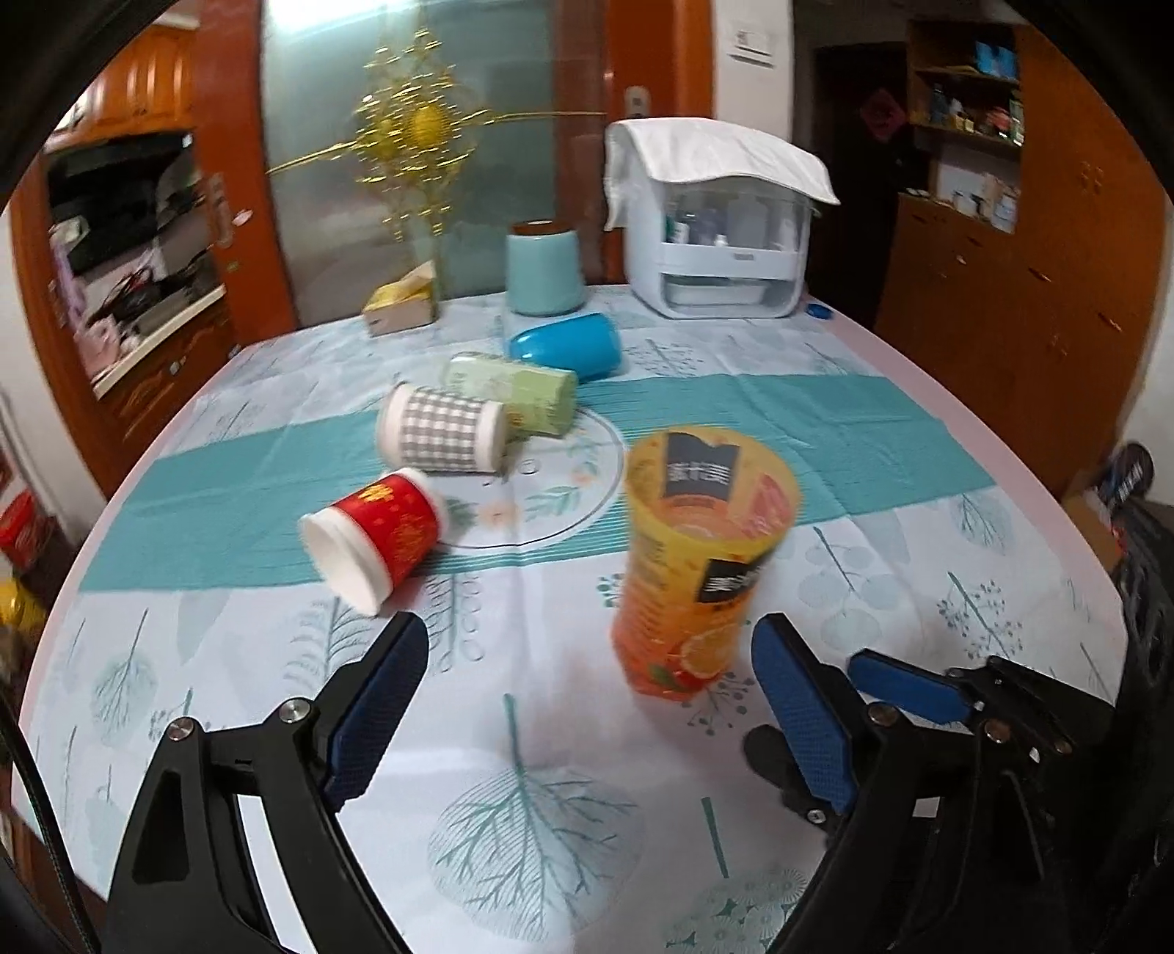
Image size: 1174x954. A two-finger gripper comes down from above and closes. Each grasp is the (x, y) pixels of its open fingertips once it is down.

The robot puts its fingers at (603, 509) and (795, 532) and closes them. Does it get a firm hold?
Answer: Yes

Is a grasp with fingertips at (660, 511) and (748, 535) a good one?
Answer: No

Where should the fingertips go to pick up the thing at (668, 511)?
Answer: [[594, 510], [805, 562]]

